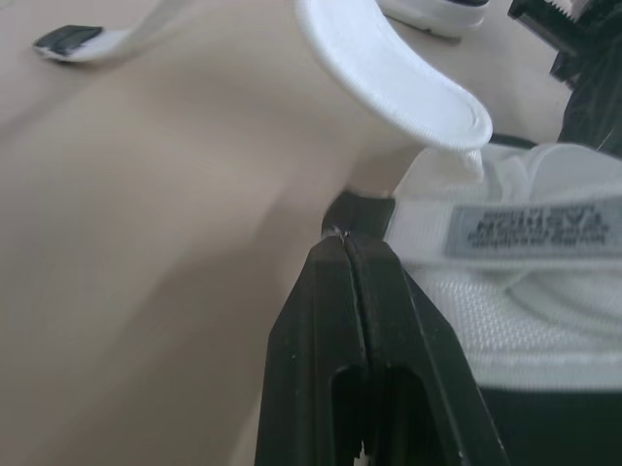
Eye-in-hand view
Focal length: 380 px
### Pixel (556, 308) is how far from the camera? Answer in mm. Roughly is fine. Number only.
80

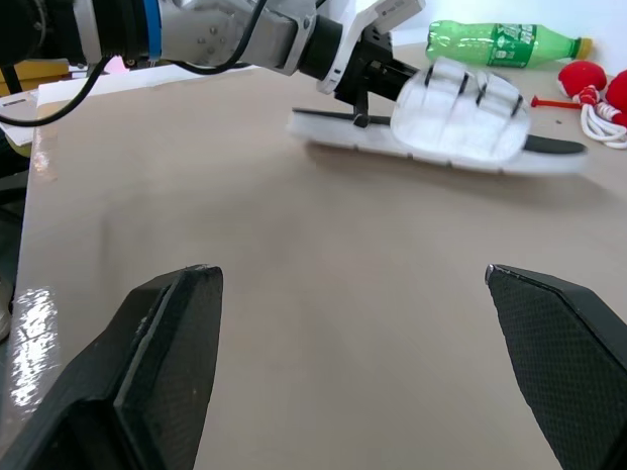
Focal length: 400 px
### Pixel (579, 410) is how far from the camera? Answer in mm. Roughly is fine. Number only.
66

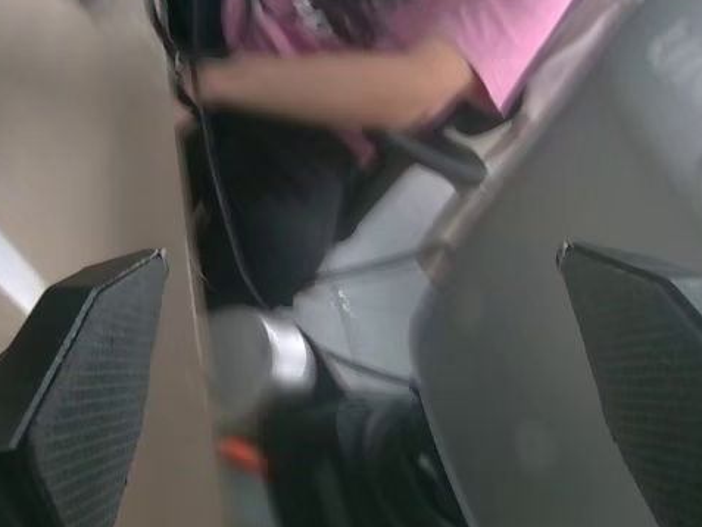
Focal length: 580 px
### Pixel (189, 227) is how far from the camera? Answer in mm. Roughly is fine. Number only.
291

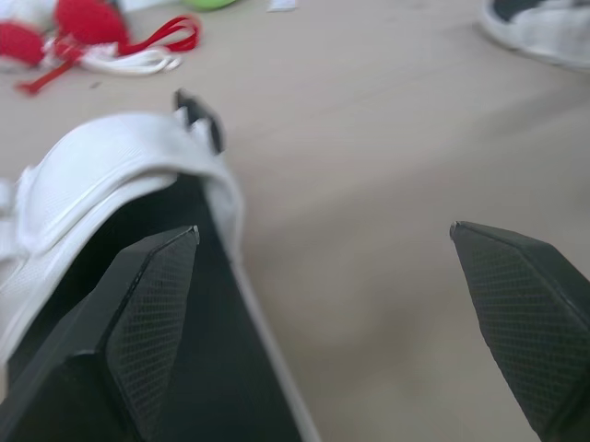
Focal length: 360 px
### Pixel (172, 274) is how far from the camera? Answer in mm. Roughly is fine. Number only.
83

